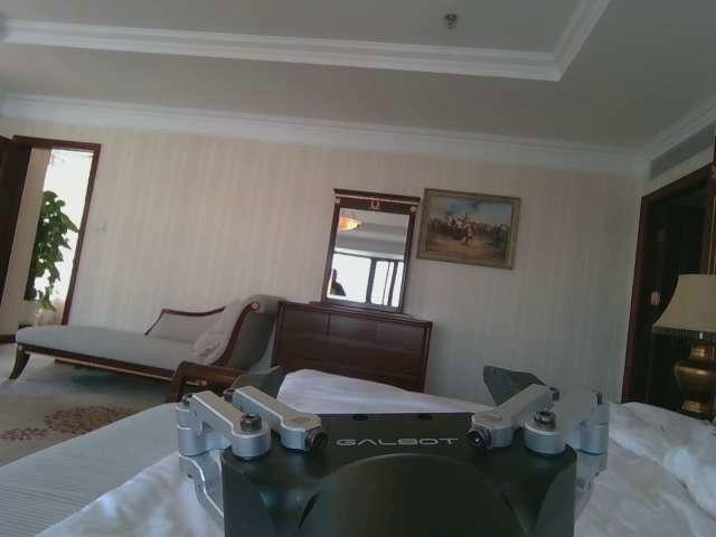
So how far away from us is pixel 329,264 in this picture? Close to 3.78 metres.
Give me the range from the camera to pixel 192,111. Roughly 4.03 metres.
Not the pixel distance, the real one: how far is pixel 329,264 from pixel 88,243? Around 2.30 metres.
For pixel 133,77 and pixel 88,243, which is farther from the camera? The more distant is pixel 88,243.
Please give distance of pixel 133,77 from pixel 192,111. About 0.59 metres, straight-line.
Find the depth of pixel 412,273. Estimated at 3.75 metres.
